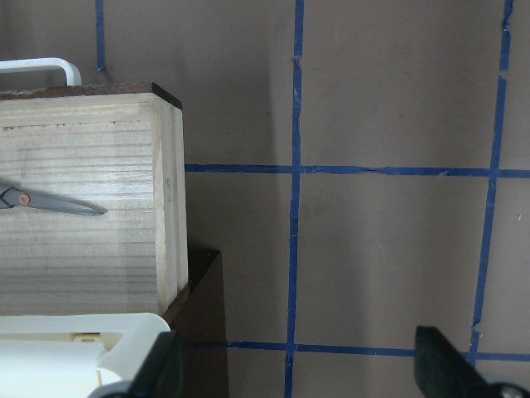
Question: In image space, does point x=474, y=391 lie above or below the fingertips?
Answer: Point x=474, y=391 appears below the fingertips in the image.

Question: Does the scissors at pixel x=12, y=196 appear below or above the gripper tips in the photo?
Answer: The scissors at pixel x=12, y=196 appears above the gripper tips in the photo.

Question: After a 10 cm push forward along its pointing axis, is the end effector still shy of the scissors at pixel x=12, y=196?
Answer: Yes

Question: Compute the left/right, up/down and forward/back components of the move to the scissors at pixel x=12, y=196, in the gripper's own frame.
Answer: Move 26.9 cm to the left, 3.4 cm up and 23.1 cm forward.

